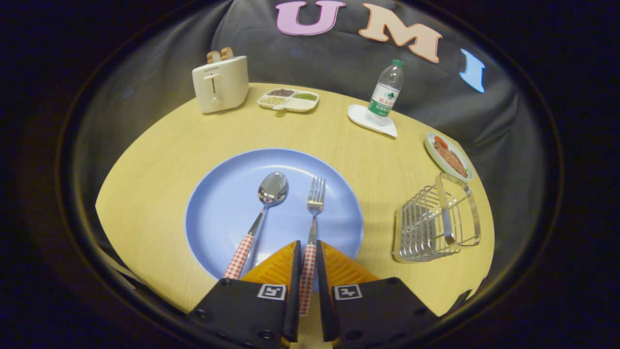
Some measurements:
Question: The round blue plate @ (223, 194) or the cream toaster @ (220, 85), farther from camera?
Answer: cream toaster

Question: Depth of the spot at (210, 86) from the viewer (centimeters)? Number only.
Answer: 26.0

Question: Am I right that the spot at (269, 76) is closer to the camera than the checked handle @ (261, 213), or not? (yes/no)
Answer: No.

Question: Of the two, the spot at (424, 147) and the spot at (286, 229), which is closest to the camera?
Answer: spot at (286, 229)

